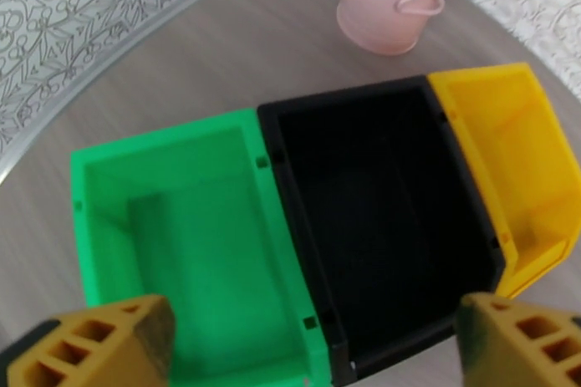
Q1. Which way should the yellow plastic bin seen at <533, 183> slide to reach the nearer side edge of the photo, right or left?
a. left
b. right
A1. b

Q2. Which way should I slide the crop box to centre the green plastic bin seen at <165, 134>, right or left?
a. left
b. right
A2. a

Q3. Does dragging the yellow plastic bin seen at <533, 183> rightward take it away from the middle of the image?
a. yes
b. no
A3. a

